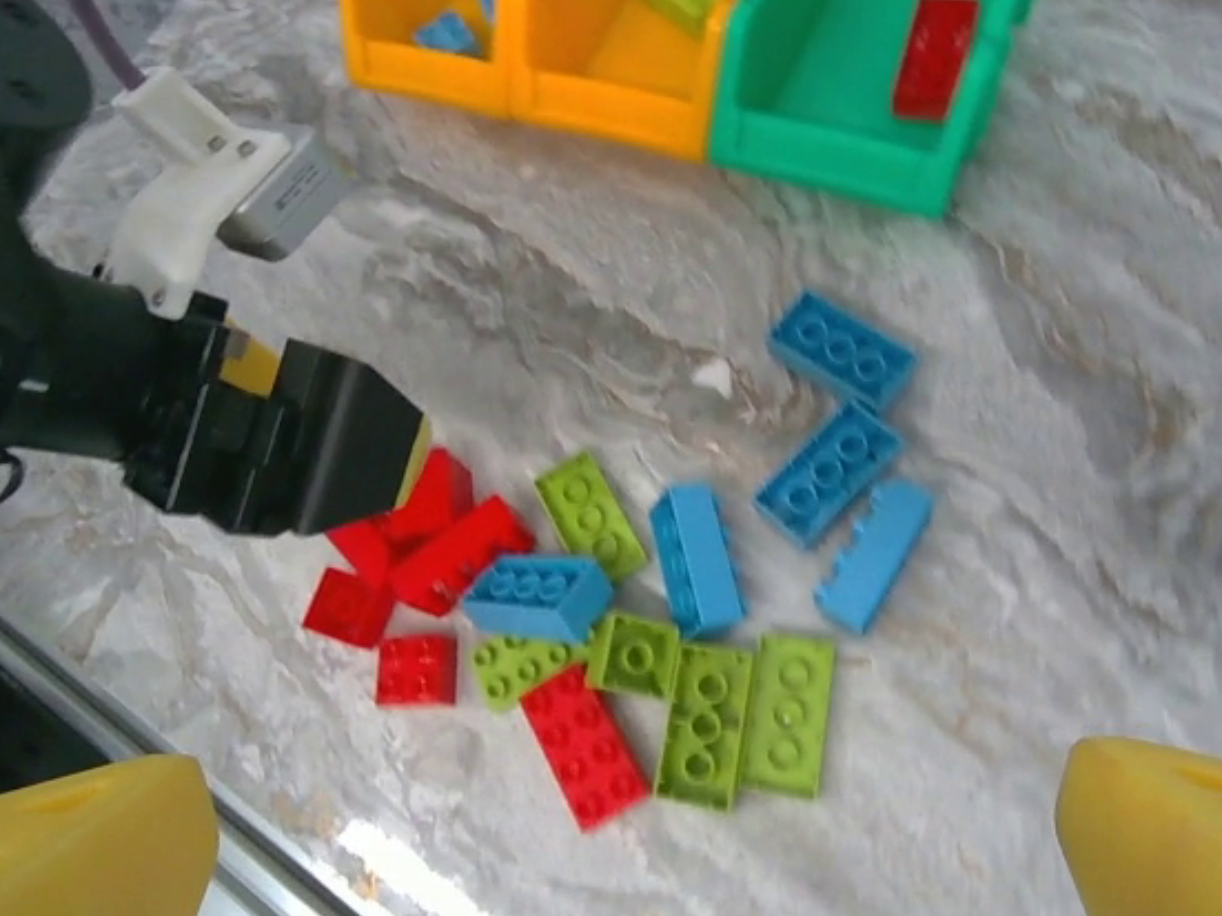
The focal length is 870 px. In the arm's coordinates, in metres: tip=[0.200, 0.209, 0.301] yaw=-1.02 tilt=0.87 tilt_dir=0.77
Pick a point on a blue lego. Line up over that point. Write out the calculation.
Blue lego: pixel (852, 595)
Where the gripper would land: (812, 817)
Offset right in the picture: about 0.026 m
Offset up in the picture: about 0.082 m
Picture right, in the arm's axes = (cos(yaw), sin(yaw)) = (cos(-1.02), sin(-1.02)) = (0.523, -0.852)
Picture up, in the arm's axes = (-sin(yaw), cos(yaw)) = (0.852, 0.523)
Move = offset right * picture right + offset up * picture up = 0.026 * (0.523, -0.852) + 0.082 * (0.852, 0.523) = (0.083, 0.021) m
Target = tip + move = (0.200, 0.209) + (0.083, 0.021) = (0.283, 0.230) m
Distance to move = sqrt(0.083^2 + 0.021^2) = 0.086 m
Already lined up (within 0.02 m)? 0.086 >= 0.02, so no
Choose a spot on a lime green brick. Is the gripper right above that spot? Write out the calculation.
Lime green brick: pixel (586, 515)
Where the gripper would land: (812, 817)
Offset right in the picture: about -0.092 m
Offset up in the picture: about 0.135 m
Picture right, in the arm's axes = (cos(yaw), sin(yaw)) = (cos(-1.02), sin(-1.02)) = (0.523, -0.852)
Picture up, in the arm's axes = (-sin(yaw), cos(yaw)) = (0.852, 0.523)
Move = offset right * picture right + offset up * picture up = -0.092 * (0.523, -0.852) + 0.135 * (0.852, 0.523) = (0.067, 0.149) m
Target = tip + move = (0.200, 0.209) + (0.067, 0.149) = (0.267, 0.358) m
Distance to move = sqrt(0.067^2 + 0.149^2) = 0.163 m
Lined up (within 0.02 m)? 0.163 >= 0.02, so no
